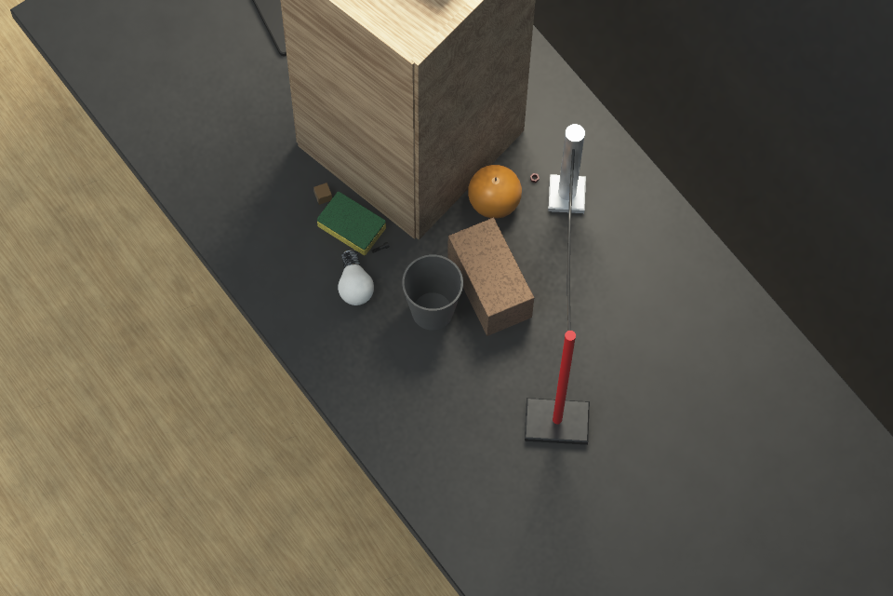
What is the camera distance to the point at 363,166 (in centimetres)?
349.6

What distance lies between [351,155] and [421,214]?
14.0 cm

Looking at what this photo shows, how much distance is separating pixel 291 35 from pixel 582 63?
42.34 inches

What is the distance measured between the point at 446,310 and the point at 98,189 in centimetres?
116.1

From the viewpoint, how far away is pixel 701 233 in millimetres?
3587

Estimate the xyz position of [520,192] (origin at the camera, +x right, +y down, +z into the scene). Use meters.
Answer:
(0.115, -0.164, 3.555)

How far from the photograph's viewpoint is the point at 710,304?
11.615 ft

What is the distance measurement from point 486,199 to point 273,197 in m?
0.341

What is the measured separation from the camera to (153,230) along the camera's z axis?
4.325 metres

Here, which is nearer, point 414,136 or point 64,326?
point 414,136

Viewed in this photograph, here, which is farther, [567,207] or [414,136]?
[567,207]

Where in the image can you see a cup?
(433, 291)

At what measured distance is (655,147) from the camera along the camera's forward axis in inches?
165.27

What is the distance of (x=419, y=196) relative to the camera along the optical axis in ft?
11.275

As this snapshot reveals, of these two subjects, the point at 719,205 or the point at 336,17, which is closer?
the point at 336,17

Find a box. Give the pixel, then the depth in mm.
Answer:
(491, 277), 3469 mm

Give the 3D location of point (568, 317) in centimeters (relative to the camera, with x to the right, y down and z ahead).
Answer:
(17.2, 2.7, 321.8)

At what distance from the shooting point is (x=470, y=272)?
347.2cm

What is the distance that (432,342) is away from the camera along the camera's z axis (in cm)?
351.1
